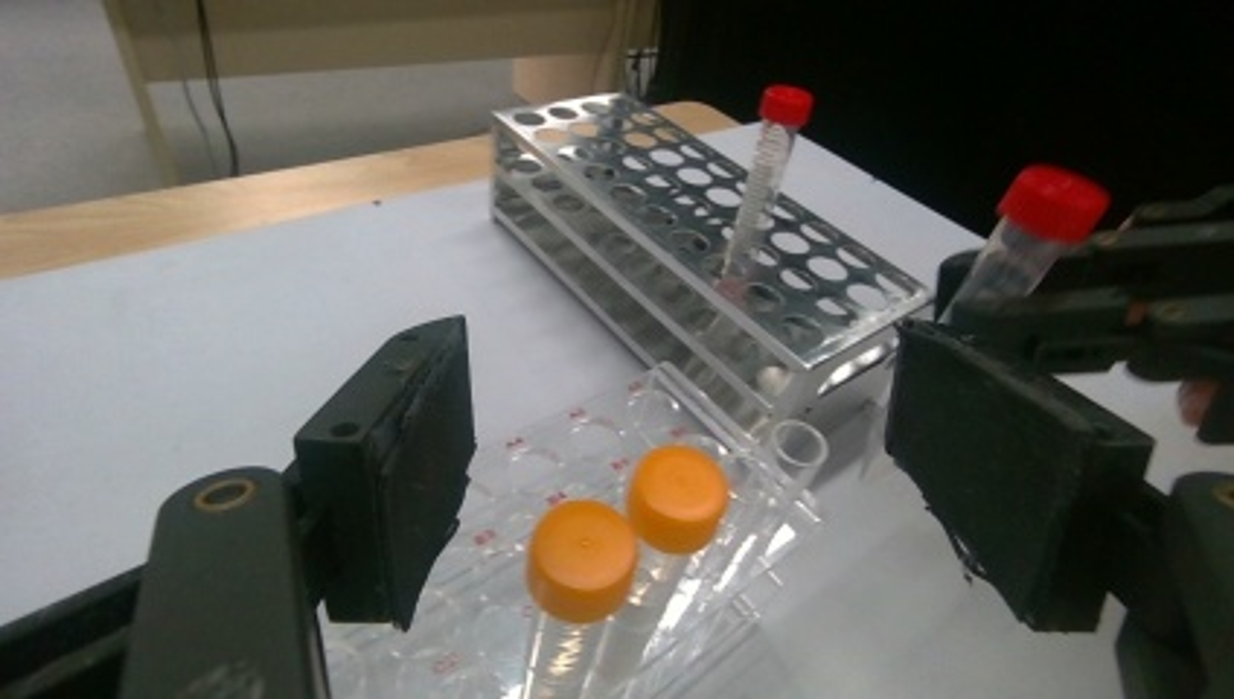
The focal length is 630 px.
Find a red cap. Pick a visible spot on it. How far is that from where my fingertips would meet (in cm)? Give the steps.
Where the fingertips would meet: pixel (673, 361), depth ~ 11.2 cm
Red cap: pixel (1055, 202), depth ~ 15.1 cm
Forward = object depth - fingertip depth = 15.1 - 11.2 = 3.9 cm
Right of the fingertips ~ 9.6 cm
Down from the fingertips ~ -3.8 cm
Distance = sqrt(forward**2 + right**2 + down**2) = sqrt(3.9**2 + 9.6**2 + (-3.8)**2) = 11.0 cm
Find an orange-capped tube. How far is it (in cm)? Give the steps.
Pixel: (583, 543)
Edges: (534, 598), (625, 602)
Apparent size = sqrt((625 - 534)**2 + (602 - 598)**2) = 91 px
True size ~ 1.7 cm
Distance from the camera = focal length * true size / apparent size = 630 * 1.7 / 91 = 11.8 cm
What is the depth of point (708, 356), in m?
0.285
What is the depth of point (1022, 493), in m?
0.073
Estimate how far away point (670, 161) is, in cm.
35.4
